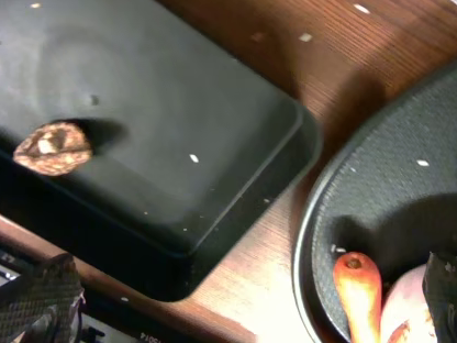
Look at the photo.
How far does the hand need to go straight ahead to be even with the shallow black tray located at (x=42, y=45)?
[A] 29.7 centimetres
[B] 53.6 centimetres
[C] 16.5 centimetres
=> [C] 16.5 centimetres
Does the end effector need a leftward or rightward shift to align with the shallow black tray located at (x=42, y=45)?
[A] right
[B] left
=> [B] left
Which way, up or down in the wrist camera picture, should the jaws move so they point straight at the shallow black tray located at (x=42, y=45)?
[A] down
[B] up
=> [B] up
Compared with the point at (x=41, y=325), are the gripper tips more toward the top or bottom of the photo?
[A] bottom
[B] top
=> [B] top
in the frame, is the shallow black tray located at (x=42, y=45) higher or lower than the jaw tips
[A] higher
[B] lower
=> [A] higher
